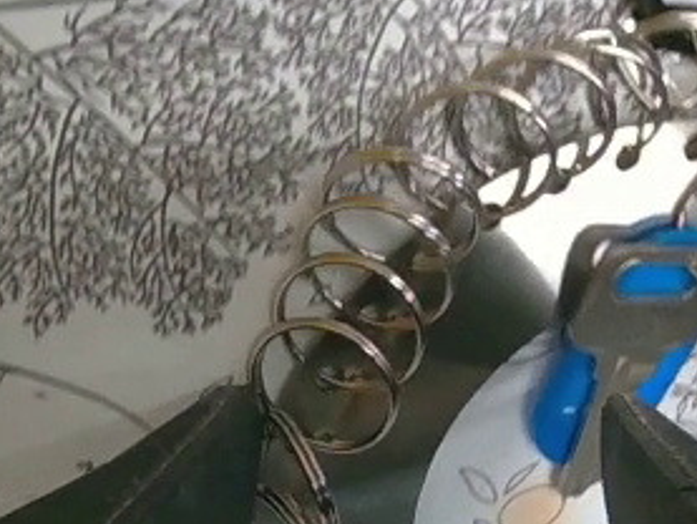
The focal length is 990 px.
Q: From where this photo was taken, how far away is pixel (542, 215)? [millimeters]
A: 150 millimeters
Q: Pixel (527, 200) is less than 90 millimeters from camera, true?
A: no
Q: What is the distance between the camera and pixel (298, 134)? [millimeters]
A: 137 millimeters
